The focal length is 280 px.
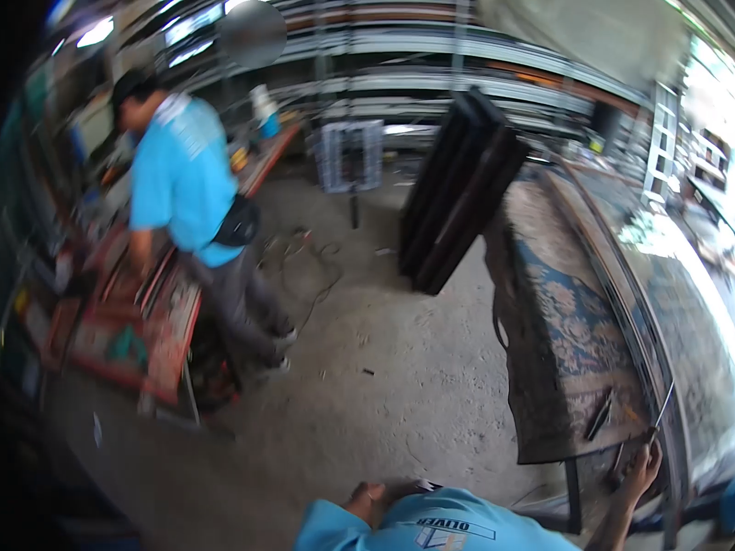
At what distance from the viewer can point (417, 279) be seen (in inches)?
66.34

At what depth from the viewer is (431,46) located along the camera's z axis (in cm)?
156.7

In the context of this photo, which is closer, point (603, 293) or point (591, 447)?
point (591, 447)

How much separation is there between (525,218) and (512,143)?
32.8 centimetres

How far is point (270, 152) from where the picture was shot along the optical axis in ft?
5.070

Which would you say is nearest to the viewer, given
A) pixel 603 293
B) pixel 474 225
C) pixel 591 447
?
pixel 591 447

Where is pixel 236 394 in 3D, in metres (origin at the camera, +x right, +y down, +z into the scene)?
(-0.755, 0.653, 1.363)

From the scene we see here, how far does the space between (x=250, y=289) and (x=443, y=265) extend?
3.312ft

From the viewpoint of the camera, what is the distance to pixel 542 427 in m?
0.639

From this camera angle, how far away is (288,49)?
1.814 metres

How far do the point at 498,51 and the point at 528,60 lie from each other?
283 millimetres

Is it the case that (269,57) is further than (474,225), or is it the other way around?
(474,225)

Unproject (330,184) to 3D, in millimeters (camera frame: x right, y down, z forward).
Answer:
(-372, -854, 2574)

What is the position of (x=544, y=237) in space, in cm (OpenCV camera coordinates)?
(71.6, -15.7, 98.7)

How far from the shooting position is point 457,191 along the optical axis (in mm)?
1277

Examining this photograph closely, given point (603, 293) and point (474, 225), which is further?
point (474, 225)

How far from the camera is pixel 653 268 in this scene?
0.806 metres

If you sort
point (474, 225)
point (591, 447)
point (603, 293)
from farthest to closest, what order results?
point (474, 225) → point (603, 293) → point (591, 447)

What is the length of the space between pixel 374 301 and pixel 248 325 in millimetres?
764

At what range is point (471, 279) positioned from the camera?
69.63 inches

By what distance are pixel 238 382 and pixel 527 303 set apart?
4.812ft

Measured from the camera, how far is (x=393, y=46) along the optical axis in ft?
5.228

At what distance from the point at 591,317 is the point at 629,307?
187 millimetres
